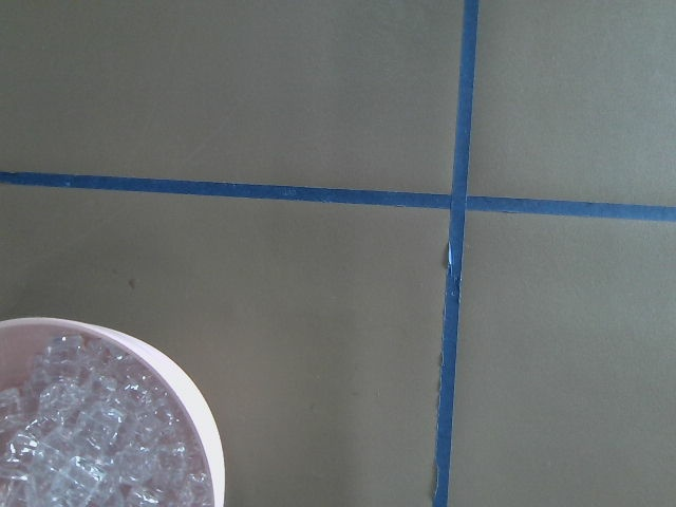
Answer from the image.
Operator: Between the surface at (125, 290) and the ice located at (73, 449), what's closest to the camera?
Robot: the ice located at (73, 449)
Operator: Distance of the surface at (566, 255) from the lens? No need to be exact.
Robot: 34 cm
Operator: What is the distance between the camera and the surface at (283, 402)? No need to be exact.
Robot: 35 cm
Operator: What's the distance to the surface at (408, 453) from the camera position? No need to be exact.
Robot: 34 cm
Operator: What's the depth of the surface at (608, 354) in this frame? No need to be exact.
Robot: 34 cm
Operator: Can you tell how far the surface at (570, 229) is from the camera? No need to be exact.
Robot: 34 cm
